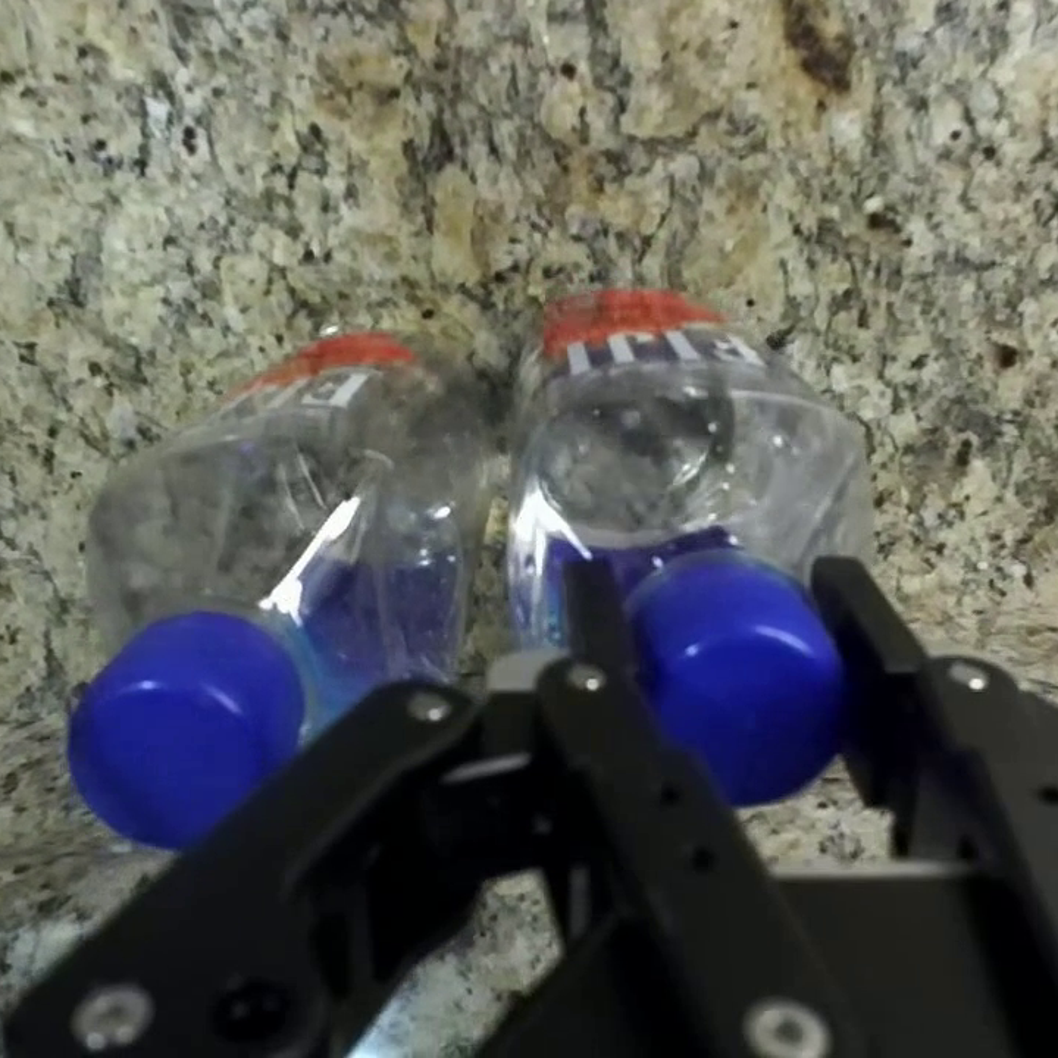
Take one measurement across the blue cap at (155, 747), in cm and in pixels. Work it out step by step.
Physical size ≈ 3.4 cm
Edges: (89, 807), (276, 639)
Apparent size = √((276 - 89)² + (807 - 639)²) = 251 px
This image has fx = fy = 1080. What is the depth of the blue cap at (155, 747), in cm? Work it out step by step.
Distance = focal length · physical size / apparent size = 1080 · 3.4 / 251 = 14.6 cm
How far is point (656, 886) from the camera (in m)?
0.086
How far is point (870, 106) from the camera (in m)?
0.282
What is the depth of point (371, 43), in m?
0.281
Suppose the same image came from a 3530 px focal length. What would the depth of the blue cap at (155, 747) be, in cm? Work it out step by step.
Distance = focal length · physical size / apparent size = 3530 · 3.4 / 251 = 47.8 cm
